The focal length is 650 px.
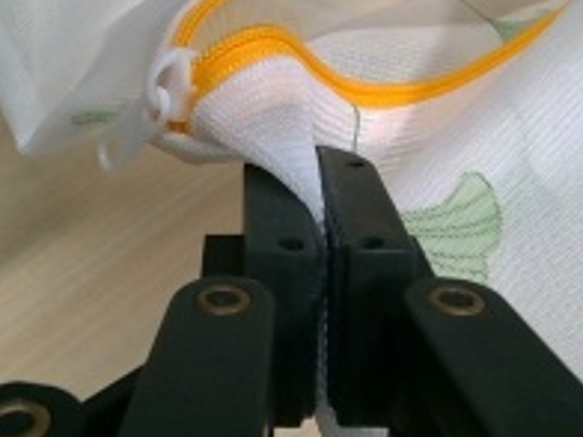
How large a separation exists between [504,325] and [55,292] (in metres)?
0.137

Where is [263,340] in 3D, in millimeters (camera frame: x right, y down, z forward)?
(-3, 13, 70)

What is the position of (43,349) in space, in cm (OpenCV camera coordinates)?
(-6.7, 3.5, 17.2)

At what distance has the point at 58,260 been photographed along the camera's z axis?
0.178 meters

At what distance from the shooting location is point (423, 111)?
0.509 feet

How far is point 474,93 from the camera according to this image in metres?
0.158

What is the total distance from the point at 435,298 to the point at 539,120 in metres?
0.090

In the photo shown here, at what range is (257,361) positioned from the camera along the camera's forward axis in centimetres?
6.6

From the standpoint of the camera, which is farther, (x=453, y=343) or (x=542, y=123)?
(x=542, y=123)

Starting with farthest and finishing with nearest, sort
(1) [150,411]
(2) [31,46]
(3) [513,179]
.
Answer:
(2) [31,46]
(3) [513,179]
(1) [150,411]

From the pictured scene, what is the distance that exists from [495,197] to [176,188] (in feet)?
0.308

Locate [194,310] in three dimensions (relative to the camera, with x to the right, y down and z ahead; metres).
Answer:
(-0.011, 0.011, 0.074)

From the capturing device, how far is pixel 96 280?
0.180m

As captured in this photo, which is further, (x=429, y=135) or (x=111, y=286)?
(x=111, y=286)

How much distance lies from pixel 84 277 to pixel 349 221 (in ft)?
0.365

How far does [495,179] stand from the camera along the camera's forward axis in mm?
143

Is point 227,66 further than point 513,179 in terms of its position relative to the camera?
No

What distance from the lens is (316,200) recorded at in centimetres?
10.2

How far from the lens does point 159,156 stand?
19.4 cm

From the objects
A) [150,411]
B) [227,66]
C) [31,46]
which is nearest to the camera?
[150,411]

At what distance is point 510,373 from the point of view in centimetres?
6.5

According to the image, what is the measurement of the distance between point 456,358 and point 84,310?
0.439ft
